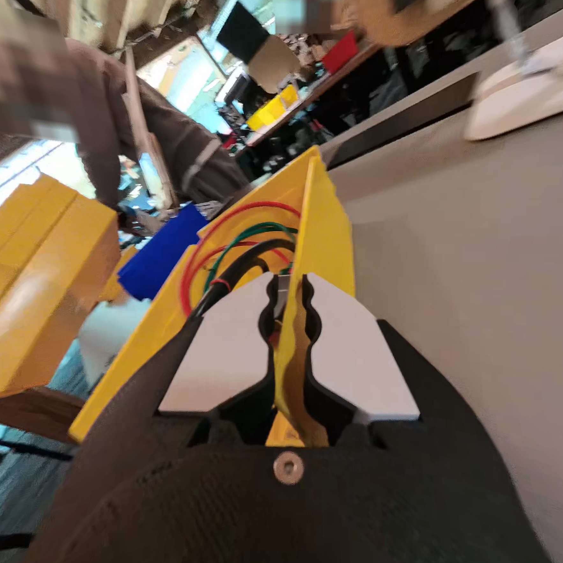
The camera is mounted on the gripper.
Kindly provide the distance between the blue bin @ (x=160, y=252) and the spot at (x=111, y=316).
A) 15.8cm
B) 28.8cm
C) 52.5cm
D) 8.7cm
Answer: C
Give me the range from the camera to the spot at (x=84, y=446).
A) 5.7cm
B) 2.9cm
Answer: A
Determine whether the blue bin @ (x=160, y=252) is located at a distance greater than 30cm from the camera.
A) Yes
B) No
Answer: A
Of the spot at (x=253, y=381) and the spot at (x=427, y=66), which sits deeper in the scene?
A) the spot at (x=427, y=66)
B) the spot at (x=253, y=381)
Answer: A
The spot at (x=253, y=381) is how far from the spot at (x=168, y=349)?
A) 1.7cm
B) 0.9cm
C) 3.1cm
Answer: C
